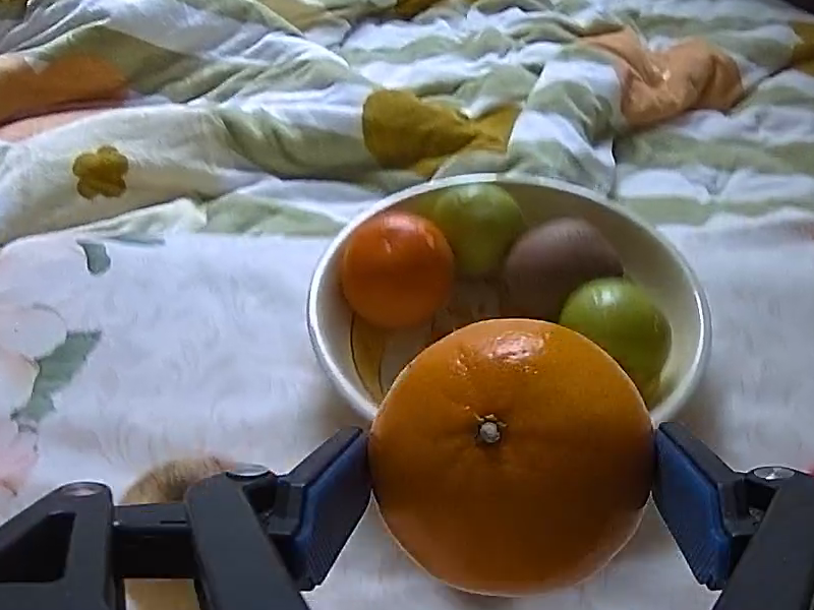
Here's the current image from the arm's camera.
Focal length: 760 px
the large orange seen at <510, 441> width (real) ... 5.0 cm.
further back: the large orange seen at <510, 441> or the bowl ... The bowl.
